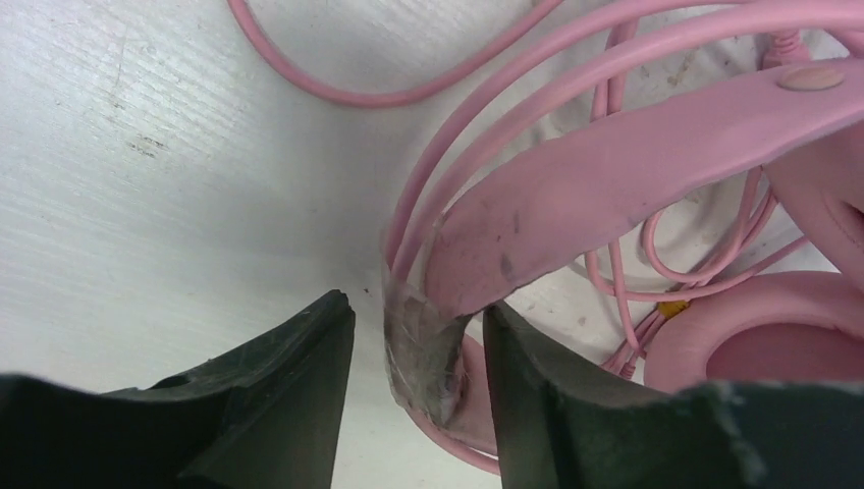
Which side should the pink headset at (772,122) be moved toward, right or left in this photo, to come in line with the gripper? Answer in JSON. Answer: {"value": "left"}
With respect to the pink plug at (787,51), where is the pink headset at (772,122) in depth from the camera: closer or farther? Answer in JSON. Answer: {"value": "closer"}
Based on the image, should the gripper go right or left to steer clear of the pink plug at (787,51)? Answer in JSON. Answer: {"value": "left"}
